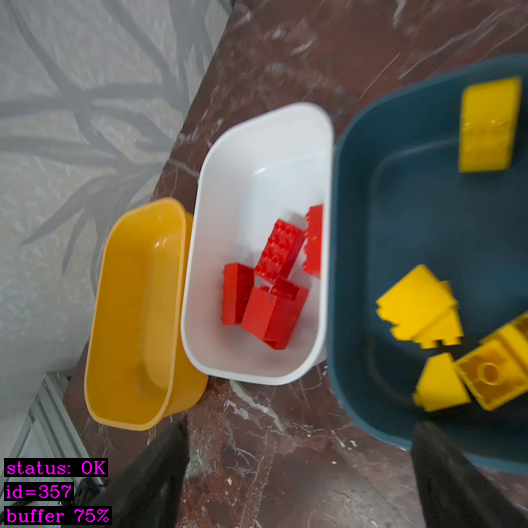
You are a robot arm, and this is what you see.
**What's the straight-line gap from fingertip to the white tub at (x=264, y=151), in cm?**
31.4 centimeters

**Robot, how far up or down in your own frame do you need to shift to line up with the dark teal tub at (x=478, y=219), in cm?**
Up by 0.9 centimeters

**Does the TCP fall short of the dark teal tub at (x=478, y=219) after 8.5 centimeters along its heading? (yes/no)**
Yes

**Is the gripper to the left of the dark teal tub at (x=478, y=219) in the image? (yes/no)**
Yes

